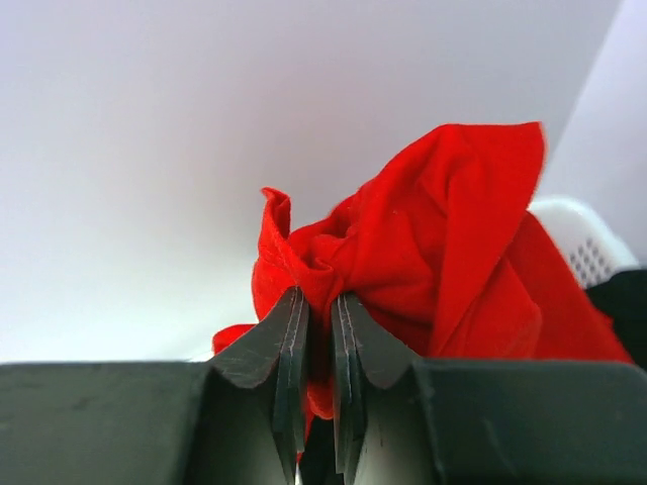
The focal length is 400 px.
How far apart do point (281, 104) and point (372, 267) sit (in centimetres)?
16.8

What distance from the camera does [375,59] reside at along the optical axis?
0.266 meters

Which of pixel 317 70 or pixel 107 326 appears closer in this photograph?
pixel 317 70

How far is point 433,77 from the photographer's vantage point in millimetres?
297

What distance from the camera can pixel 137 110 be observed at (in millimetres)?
232

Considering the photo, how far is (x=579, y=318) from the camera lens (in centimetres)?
16.7

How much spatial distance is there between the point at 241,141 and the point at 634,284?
34.5 cm

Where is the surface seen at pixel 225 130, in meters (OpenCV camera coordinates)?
(-0.064, -0.074, 0.267)

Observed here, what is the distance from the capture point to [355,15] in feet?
0.772

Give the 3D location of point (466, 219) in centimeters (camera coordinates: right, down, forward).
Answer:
(5.6, -0.8, 15.4)

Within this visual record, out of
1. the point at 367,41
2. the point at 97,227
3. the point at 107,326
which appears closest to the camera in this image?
the point at 367,41

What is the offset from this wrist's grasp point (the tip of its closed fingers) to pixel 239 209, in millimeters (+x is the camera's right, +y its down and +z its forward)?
(-66, -45, 185)

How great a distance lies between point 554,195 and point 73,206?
499 millimetres

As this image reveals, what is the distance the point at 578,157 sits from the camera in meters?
0.419

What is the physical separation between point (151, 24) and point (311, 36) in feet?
0.293

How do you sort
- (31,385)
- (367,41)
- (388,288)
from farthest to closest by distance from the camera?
(367,41) > (388,288) > (31,385)

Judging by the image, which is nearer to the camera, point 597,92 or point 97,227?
point 97,227

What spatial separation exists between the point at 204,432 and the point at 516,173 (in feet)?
0.517

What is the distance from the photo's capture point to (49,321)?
35.8cm

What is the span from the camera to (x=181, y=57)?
0.217 meters

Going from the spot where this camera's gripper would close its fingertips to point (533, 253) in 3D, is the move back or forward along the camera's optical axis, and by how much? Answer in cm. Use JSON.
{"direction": "forward", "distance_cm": 2.8}

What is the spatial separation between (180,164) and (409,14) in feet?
0.589

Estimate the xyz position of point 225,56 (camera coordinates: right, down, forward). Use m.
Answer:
(-0.055, -0.106, 0.226)

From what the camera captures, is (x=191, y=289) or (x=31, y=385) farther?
(x=191, y=289)

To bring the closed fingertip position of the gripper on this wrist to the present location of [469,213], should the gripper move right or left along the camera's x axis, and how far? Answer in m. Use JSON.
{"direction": "right", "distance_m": 0.060}

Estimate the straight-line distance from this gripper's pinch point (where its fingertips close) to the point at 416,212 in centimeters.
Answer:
5.1

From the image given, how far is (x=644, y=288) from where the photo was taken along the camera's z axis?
33.0 centimetres
